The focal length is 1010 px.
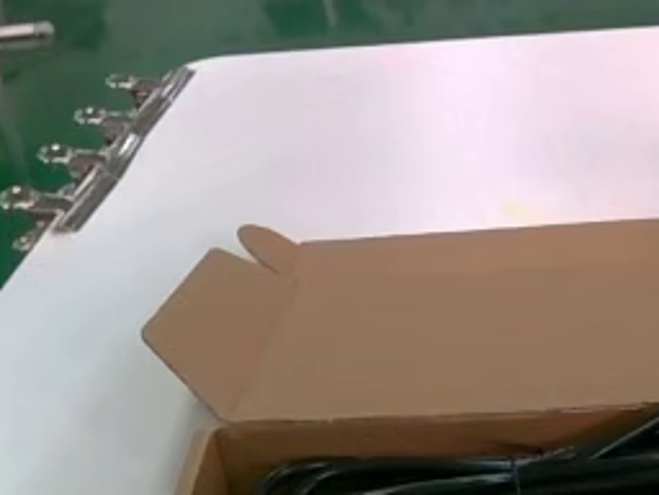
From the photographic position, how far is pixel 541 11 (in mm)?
3270

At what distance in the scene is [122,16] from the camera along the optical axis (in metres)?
3.89

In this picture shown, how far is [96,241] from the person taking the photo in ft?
2.07

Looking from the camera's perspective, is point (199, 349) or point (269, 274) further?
point (269, 274)

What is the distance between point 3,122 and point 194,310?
280.5 centimetres

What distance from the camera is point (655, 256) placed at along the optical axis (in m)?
0.49

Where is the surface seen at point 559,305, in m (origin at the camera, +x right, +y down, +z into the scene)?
(0.106, 0.027, 0.458)

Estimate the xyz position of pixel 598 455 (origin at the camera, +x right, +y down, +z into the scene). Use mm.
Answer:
(94, 73, 346)

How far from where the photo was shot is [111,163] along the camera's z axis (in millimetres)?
735

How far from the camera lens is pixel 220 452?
38.8cm

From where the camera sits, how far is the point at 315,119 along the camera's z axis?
745 millimetres

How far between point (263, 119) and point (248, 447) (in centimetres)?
41.0

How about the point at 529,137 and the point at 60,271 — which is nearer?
the point at 60,271

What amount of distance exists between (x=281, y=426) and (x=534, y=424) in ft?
0.31

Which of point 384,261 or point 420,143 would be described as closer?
point 384,261

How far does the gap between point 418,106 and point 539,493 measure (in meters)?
0.44

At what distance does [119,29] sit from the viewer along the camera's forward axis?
12.318 ft

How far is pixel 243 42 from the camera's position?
11.190 feet

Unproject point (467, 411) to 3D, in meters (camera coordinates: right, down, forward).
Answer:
(0.052, 0.061, 0.373)

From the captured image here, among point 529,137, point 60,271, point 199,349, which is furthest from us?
point 529,137

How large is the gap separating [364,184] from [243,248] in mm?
97

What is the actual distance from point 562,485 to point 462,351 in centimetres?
10.0

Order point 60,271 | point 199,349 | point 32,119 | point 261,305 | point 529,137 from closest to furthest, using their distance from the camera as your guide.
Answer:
point 199,349, point 261,305, point 60,271, point 529,137, point 32,119
